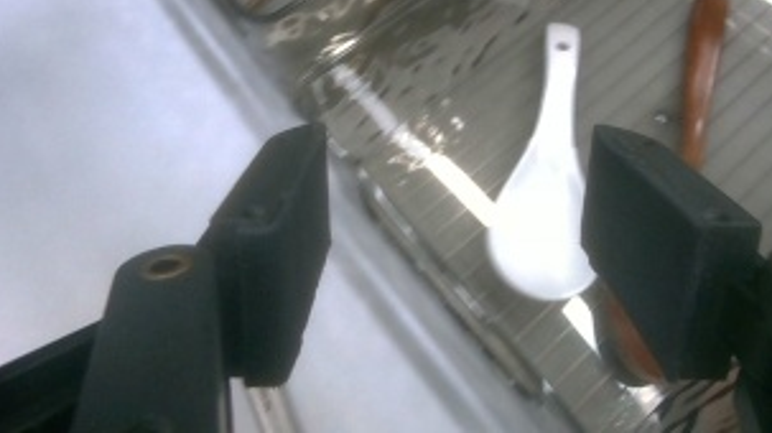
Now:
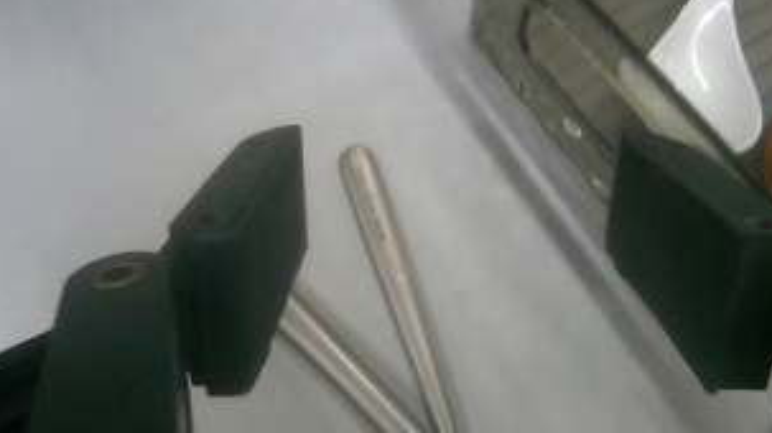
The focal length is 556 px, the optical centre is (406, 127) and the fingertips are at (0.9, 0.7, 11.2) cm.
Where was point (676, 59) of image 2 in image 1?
[527, 195]
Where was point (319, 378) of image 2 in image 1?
out of view
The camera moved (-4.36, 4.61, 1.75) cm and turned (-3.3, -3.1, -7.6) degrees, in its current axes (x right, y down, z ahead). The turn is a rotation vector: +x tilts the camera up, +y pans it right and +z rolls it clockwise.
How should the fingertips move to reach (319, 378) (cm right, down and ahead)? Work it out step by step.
Same point in image 1: out of view, so can't triangulate
Depth: about 18.0 cm
Right of the camera = (x - centre x) * depth / focal length = (319 - 406) * 18.0 / 556 = -2.8 cm
Down from the camera = (y - centre y) * depth / focal length = (378 - 127) * 18.0 / 556 = 8.1 cm
From the fingertips = (right, down, depth) - fingertips = (-2.8, 8.1, 18.0) - (0.9, 0.7, 11.2) = (-3.7, 7.4, 6.8) cm
Between the fingers? no
